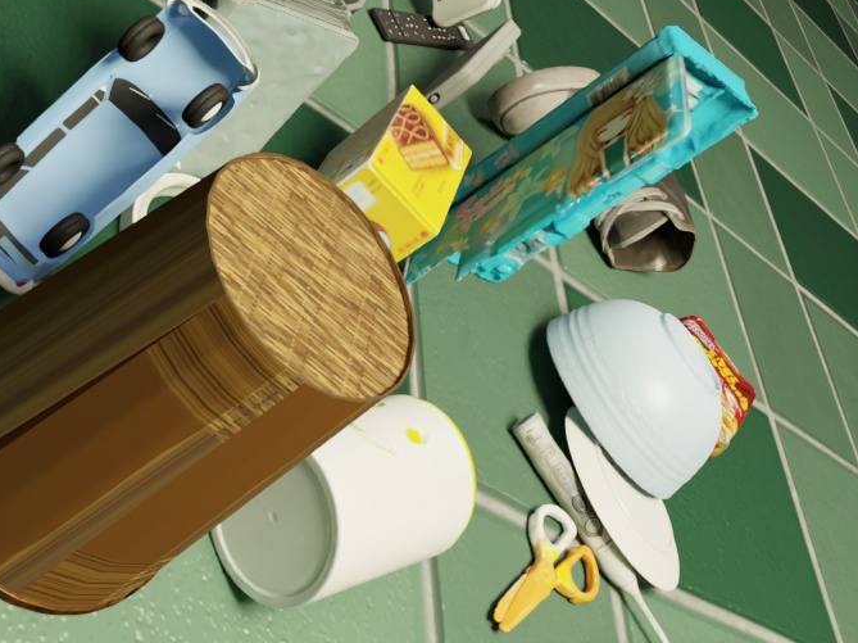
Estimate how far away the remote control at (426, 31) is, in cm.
99.1
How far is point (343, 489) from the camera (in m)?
0.518
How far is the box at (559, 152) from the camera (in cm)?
75.2
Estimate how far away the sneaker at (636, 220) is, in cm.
100.1
